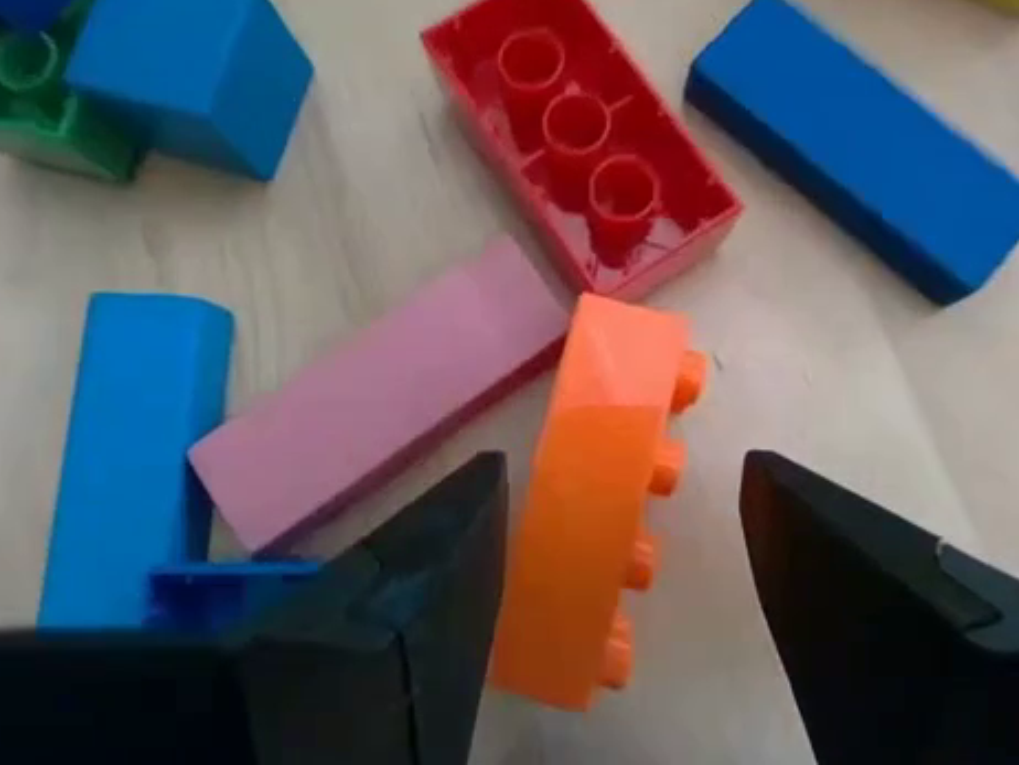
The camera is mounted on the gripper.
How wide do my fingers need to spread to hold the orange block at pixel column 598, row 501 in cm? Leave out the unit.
1.9
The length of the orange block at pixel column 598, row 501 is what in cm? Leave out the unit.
6.4
